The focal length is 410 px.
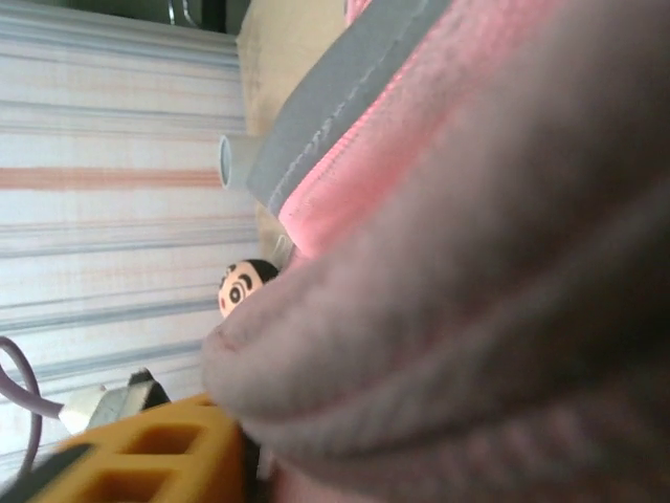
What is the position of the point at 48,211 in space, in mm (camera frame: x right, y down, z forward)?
(-442, -59, 637)

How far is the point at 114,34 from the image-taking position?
27.06 inches

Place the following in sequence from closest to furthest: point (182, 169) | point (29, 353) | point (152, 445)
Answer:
point (152, 445) → point (29, 353) → point (182, 169)

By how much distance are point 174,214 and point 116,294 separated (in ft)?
0.535

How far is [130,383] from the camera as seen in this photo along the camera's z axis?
184mm

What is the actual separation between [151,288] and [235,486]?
2.282 feet

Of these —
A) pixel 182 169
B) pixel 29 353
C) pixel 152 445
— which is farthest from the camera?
pixel 182 169

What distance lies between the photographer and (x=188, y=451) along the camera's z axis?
7.2 centimetres

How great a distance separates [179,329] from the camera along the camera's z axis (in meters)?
0.705

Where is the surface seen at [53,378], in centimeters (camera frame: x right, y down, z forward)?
(-42.2, 19.6, 61.9)

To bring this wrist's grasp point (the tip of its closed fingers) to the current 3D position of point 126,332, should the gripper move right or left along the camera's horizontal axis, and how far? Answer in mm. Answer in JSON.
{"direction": "left", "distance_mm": 337}

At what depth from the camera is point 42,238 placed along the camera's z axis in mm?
629

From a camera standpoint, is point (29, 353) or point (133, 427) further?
point (29, 353)

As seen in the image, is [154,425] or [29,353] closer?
[154,425]

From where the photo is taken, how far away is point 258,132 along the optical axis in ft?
2.215

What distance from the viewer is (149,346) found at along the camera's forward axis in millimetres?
682

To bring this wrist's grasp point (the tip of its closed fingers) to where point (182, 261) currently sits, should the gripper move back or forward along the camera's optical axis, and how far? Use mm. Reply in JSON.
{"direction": "forward", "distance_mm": 624}

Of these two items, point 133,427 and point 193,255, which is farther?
point 193,255

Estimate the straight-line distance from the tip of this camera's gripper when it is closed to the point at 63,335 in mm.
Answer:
686

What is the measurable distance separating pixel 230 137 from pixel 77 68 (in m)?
0.334

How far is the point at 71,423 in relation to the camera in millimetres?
177

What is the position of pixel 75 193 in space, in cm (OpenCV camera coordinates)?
(-41.1, -8.9, 65.5)

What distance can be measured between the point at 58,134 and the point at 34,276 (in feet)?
0.740

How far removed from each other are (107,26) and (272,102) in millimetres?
337

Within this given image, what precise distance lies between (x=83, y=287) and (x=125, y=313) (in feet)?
0.246

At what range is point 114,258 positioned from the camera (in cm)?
67.2

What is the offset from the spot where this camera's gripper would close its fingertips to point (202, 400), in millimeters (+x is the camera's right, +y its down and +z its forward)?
(-26, -5, -15)
